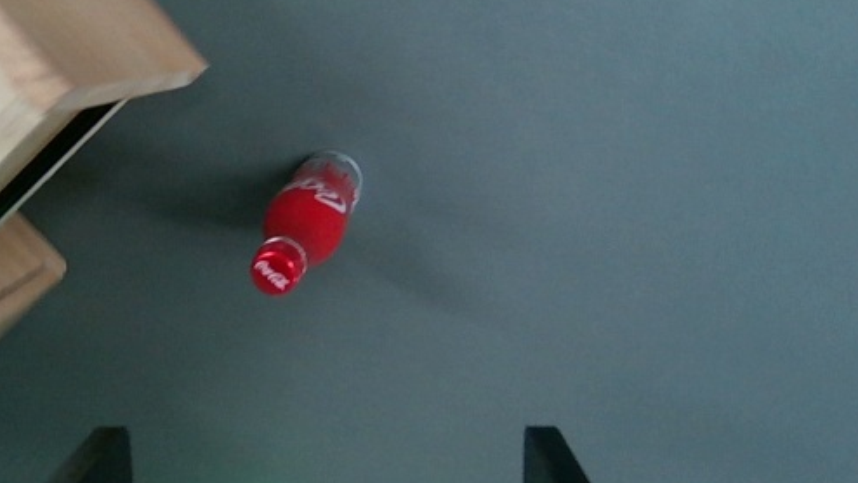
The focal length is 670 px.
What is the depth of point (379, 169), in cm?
54.0
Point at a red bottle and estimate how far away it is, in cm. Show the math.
Pixel: (310, 211)
Edges: (270, 205), (339, 240)
Size in pixels = sqrt((339 - 270)**2 + (240 - 205)**2) = 77 px
Physical size ~ 5.1 cm
Depth = focal length * physical size / size in pixels = 670 * 5.1 / 77 = 44.4 cm
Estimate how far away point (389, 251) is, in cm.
56.2
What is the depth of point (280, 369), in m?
0.608
